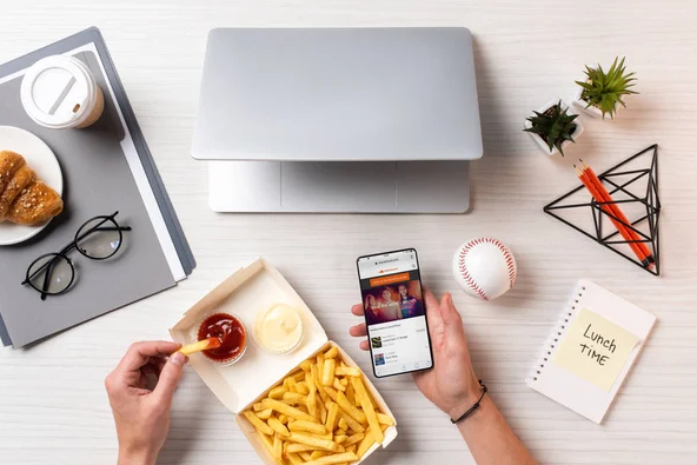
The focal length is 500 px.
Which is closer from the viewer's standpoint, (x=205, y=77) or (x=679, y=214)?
(x=205, y=77)

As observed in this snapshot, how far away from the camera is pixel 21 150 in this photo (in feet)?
2.72

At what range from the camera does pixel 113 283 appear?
83 cm

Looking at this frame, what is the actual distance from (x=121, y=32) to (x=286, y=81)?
0.38 metres

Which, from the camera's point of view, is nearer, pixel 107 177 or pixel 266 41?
pixel 266 41

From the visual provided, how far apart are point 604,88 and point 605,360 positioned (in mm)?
432

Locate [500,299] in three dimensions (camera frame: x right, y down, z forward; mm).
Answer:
(253, 112, 831)

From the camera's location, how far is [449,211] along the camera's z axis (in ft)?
2.73

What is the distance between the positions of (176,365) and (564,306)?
0.63 meters

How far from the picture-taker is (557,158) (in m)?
0.84

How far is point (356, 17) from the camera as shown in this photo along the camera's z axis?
2.86 feet

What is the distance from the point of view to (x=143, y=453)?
0.76 m

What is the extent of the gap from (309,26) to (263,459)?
721 mm

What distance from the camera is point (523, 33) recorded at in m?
0.86

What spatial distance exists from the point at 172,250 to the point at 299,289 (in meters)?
0.22

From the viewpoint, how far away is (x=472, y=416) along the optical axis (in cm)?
78

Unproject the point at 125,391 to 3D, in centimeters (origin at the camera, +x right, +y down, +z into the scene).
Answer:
(-34, 24, 77)

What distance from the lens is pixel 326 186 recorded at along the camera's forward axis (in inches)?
33.0

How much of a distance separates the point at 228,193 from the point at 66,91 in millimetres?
296

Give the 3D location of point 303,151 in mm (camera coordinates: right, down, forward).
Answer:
(-61, -110, 676)
